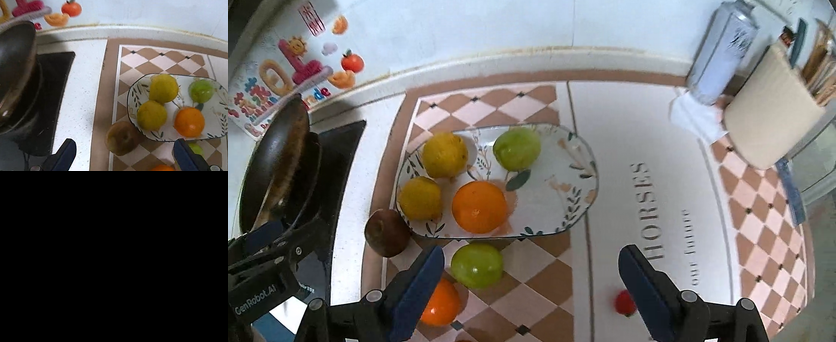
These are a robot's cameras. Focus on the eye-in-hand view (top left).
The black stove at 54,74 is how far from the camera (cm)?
approximately 34.7cm
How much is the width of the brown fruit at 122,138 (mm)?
approximately 62mm
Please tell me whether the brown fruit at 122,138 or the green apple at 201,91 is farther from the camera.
the green apple
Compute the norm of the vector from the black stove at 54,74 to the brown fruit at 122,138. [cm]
approximately 25.8cm
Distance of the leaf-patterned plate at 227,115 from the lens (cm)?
approximately 28.2cm
